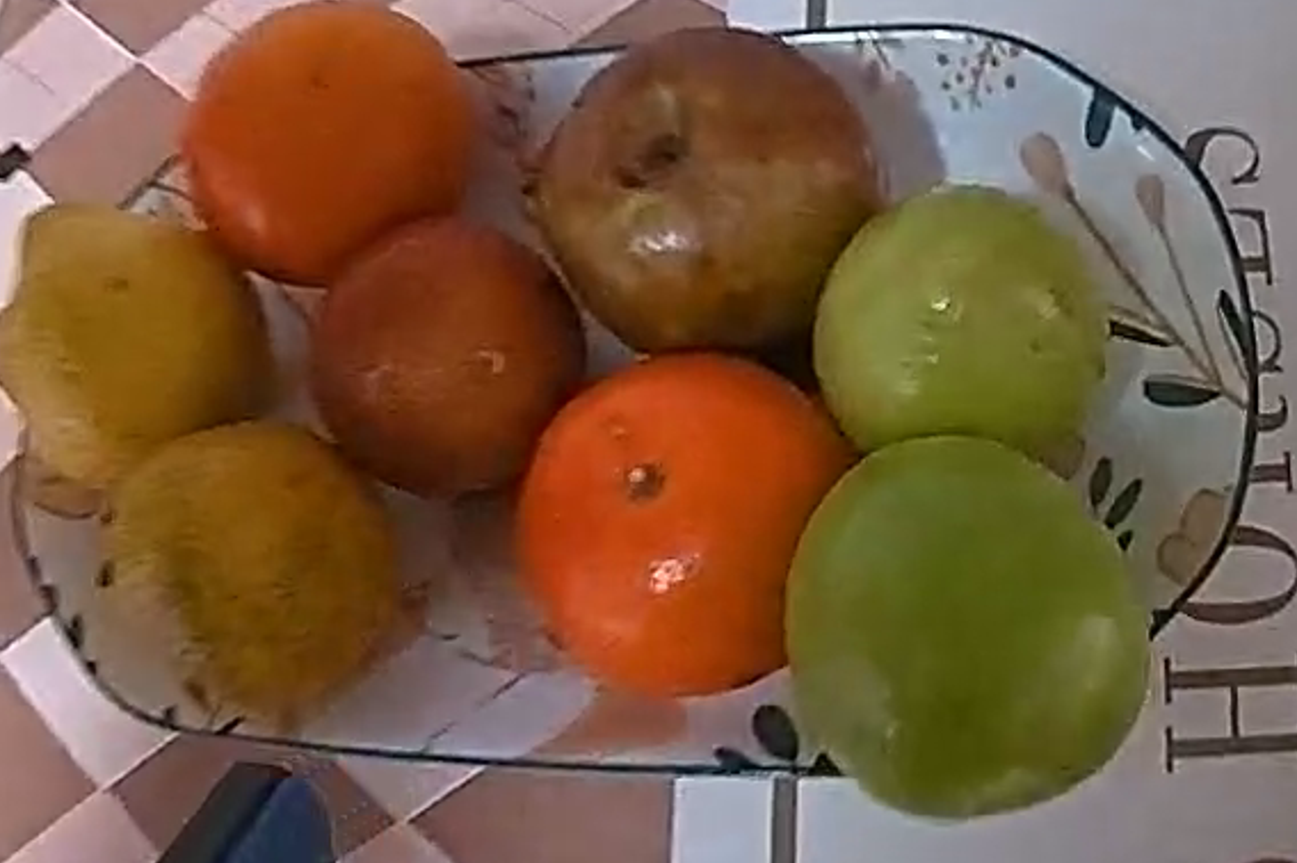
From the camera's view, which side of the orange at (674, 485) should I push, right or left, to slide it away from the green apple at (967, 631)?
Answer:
right
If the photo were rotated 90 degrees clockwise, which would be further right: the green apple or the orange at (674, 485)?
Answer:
the orange
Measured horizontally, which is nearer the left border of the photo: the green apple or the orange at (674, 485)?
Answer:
the orange
